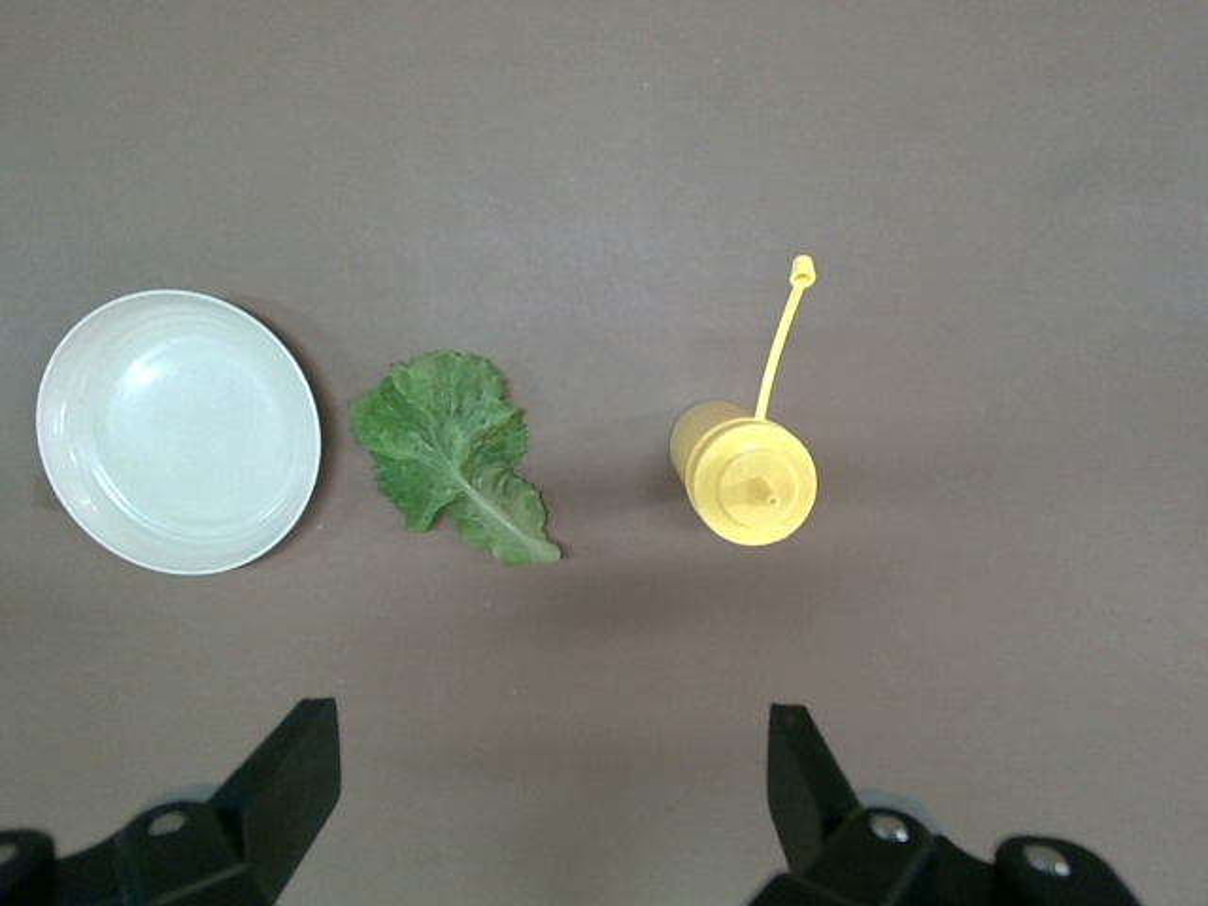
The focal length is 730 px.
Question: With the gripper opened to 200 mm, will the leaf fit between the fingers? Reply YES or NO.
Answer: YES.

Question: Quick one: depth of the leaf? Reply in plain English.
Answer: 507 mm, roughly.

